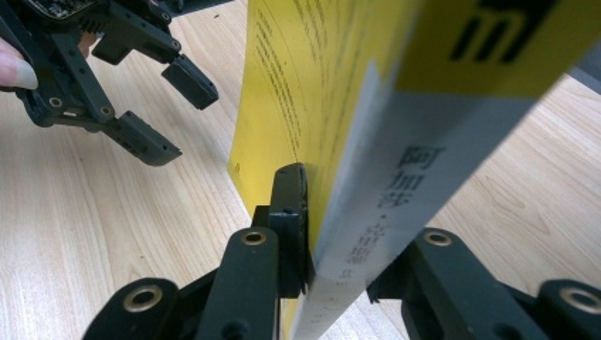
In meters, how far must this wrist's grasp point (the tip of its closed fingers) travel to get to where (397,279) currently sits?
0.044

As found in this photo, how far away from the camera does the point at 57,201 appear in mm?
239

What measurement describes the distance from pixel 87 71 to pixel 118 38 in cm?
5.4

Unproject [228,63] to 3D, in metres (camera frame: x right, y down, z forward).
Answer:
(-0.076, -0.115, 0.332)

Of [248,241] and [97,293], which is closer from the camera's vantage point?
[248,241]

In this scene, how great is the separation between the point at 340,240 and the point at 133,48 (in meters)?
0.220

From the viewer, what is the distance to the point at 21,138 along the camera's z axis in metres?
0.271

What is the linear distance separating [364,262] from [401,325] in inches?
6.55

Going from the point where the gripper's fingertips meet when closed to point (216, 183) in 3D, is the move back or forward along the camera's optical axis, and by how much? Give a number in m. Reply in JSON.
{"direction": "forward", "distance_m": 0.141}

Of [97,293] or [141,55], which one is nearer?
[97,293]

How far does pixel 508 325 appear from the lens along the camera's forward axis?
0.048m

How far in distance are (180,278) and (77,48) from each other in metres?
0.153

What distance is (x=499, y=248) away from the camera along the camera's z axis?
230 mm

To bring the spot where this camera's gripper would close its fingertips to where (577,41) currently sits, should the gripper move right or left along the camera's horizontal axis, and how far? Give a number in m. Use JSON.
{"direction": "right", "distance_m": 0.016}

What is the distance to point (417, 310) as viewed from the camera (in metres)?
0.070

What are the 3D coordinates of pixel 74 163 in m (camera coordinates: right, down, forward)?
(-0.190, -0.005, 0.258)

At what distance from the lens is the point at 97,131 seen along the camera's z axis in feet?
0.567

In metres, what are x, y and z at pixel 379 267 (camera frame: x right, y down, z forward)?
(0.018, 0.021, 0.068)

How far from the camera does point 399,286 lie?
0.078 m

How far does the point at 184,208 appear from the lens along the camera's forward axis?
24.0 centimetres

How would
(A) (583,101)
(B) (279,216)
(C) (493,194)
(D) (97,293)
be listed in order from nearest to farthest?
(B) (279,216) < (D) (97,293) < (C) (493,194) < (A) (583,101)

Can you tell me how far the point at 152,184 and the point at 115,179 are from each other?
1.26 inches

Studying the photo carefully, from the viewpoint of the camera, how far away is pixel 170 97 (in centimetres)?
30.3

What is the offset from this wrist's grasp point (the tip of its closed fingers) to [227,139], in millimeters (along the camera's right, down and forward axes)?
(-74, -34, 166)

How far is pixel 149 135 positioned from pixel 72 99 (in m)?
0.040

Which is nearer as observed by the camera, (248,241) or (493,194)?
(248,241)

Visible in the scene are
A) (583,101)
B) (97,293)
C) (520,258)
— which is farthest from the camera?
(583,101)
